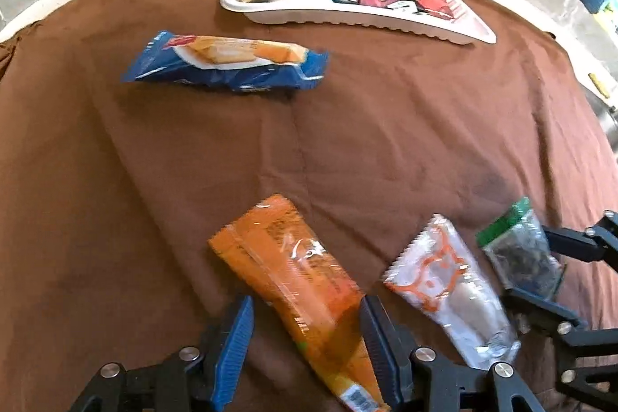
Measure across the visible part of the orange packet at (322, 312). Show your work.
Real size ≈ 3.7 cm
Edge pixels: (292, 338), (356, 284)
Size in pixels = √((356 − 292)² + (338 − 284)²) = 84 px
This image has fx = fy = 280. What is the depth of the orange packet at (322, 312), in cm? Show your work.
Distance from the camera = focal length × real size / size in pixels = 280 × 3.7 / 84 = 12.3 cm
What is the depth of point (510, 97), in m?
0.198
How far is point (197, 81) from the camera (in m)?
0.152
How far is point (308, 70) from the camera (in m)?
0.143
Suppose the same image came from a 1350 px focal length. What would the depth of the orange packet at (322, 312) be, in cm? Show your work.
Distance from the camera = focal length × real size / size in pixels = 1350 × 3.7 / 84 = 59.5 cm
